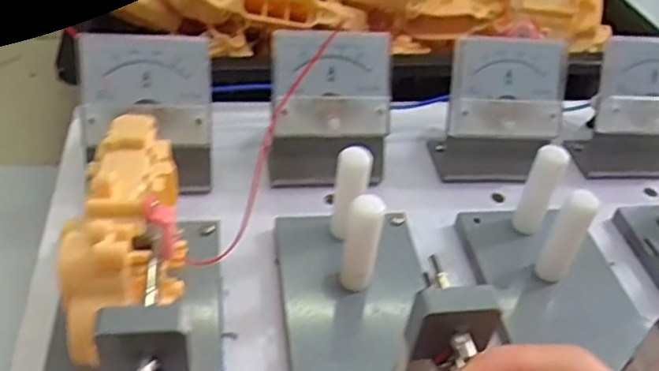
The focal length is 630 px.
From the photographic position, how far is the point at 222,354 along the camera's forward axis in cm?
27.4

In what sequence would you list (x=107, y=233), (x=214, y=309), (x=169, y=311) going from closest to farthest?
(x=169, y=311) → (x=107, y=233) → (x=214, y=309)

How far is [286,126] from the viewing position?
0.339 metres

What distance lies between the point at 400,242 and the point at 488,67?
112 millimetres

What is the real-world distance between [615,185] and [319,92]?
0.191m

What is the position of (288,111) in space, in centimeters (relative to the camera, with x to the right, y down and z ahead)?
(-2.2, -4.0, 33.9)

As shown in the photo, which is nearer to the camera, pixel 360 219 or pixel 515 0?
pixel 360 219

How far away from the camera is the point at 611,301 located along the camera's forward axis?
0.309 metres

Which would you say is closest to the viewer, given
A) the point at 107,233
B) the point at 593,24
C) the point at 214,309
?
the point at 107,233

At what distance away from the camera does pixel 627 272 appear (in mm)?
330

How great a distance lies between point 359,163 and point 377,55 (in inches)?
3.01

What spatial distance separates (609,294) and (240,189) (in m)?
0.200

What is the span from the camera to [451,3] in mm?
493

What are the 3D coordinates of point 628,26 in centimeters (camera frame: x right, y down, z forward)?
(24.6, -13.0, 51.9)

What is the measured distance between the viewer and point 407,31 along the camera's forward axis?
495 mm

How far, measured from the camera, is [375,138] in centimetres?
34.6

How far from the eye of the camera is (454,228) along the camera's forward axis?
0.342m

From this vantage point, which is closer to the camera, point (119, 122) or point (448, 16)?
point (119, 122)

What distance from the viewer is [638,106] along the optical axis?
14.18 inches

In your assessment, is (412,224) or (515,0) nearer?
(412,224)

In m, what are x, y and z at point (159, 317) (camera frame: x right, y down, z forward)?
(-0.050, 0.039, 0.186)

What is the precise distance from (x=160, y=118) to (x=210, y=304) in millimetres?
100

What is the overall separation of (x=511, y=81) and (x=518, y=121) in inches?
0.89
